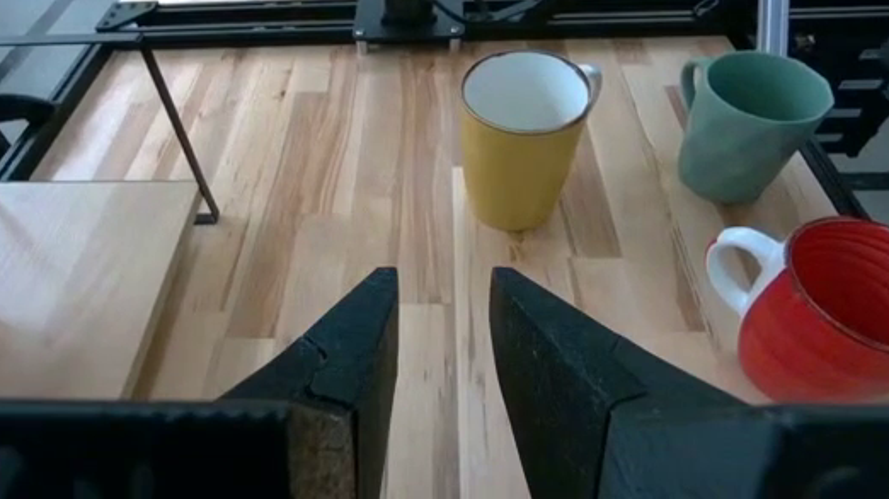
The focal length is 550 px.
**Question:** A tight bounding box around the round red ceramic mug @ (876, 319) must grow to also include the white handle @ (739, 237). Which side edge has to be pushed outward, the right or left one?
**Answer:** Left

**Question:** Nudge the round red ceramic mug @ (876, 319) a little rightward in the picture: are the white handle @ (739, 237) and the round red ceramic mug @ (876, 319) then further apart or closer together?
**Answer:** Further apart

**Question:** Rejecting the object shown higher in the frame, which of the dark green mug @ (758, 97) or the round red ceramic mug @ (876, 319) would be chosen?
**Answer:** The round red ceramic mug

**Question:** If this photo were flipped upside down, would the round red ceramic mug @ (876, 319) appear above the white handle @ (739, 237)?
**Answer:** Yes

